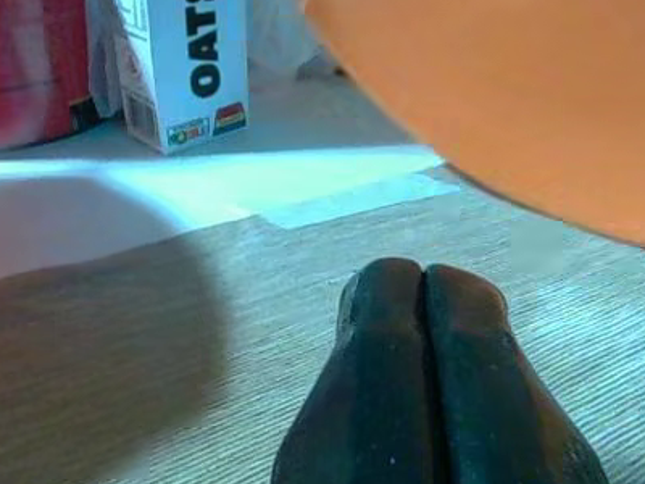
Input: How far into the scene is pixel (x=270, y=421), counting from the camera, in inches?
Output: About 5.3 inches
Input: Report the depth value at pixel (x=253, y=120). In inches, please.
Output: About 11.9 inches
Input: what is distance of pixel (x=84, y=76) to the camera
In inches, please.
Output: About 11.3 inches
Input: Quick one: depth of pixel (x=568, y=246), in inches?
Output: About 7.5 inches
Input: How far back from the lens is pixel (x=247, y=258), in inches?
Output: About 7.7 inches
